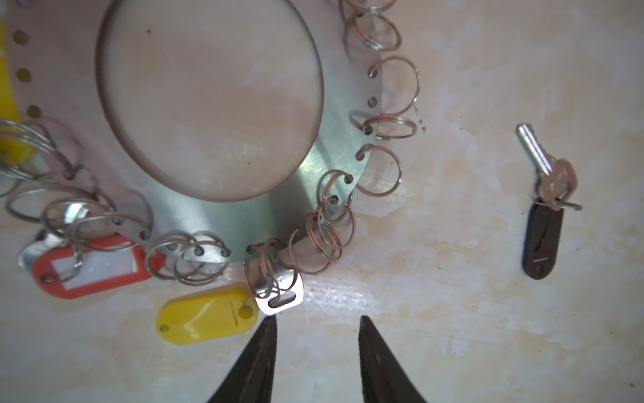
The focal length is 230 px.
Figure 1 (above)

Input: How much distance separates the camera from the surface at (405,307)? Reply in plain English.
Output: It's roughly 5.2 inches from the lens.
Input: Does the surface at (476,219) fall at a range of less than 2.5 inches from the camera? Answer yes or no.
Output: No
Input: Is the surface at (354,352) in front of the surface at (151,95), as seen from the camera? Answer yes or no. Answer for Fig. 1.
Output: No
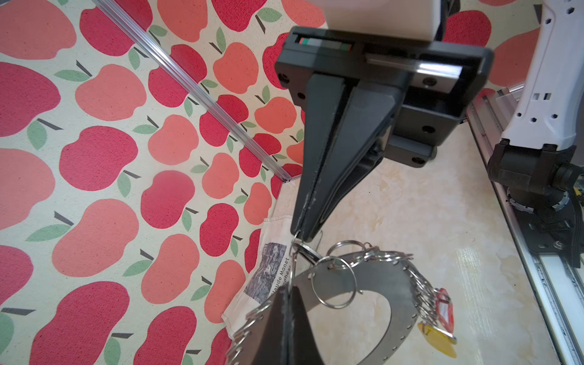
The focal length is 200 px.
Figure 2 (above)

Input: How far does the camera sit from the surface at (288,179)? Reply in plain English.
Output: About 41.3 inches from the camera.
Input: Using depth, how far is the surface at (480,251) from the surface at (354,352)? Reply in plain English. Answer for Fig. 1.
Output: The distance is about 3.6 inches.
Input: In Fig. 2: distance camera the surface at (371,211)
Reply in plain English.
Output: It's 23.4 inches away.
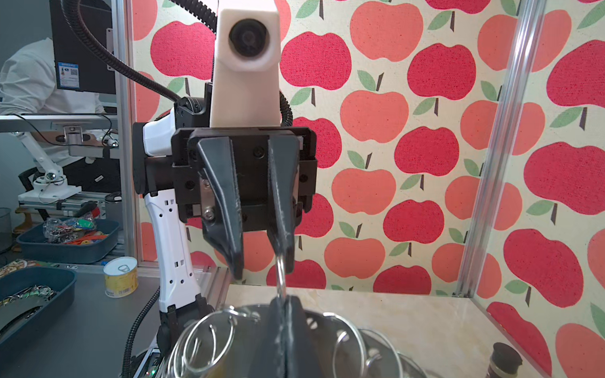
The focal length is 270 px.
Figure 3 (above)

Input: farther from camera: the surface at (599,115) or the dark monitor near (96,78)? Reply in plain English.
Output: the dark monitor near (96,78)
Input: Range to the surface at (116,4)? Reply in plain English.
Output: Roughly 23.0 inches.
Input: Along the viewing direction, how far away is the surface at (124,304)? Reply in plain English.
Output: 25.7 inches.
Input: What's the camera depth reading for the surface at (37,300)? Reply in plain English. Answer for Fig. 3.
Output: Somewhere near 23.7 inches.
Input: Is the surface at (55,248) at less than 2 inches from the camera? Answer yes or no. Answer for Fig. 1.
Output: No
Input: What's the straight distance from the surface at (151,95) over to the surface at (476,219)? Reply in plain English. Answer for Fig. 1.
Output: Roughly 6.7 inches in a straight line.
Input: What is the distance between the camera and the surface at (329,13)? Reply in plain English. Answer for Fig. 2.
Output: Roughly 3.9 inches.
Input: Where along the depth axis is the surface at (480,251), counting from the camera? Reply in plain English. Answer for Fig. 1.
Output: Roughly 5.2 inches.
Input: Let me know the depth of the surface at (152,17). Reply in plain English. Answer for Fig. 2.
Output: I'd say 25.6 inches.
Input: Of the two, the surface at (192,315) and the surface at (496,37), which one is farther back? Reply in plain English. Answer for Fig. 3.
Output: That would be the surface at (496,37).
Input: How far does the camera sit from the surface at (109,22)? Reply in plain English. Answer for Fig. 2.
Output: Roughly 25.6 inches from the viewpoint.
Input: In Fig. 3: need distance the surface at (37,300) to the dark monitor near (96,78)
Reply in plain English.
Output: It's about 22.4 inches.
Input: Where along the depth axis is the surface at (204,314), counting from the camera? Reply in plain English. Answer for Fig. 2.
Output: It's 26.0 inches away.
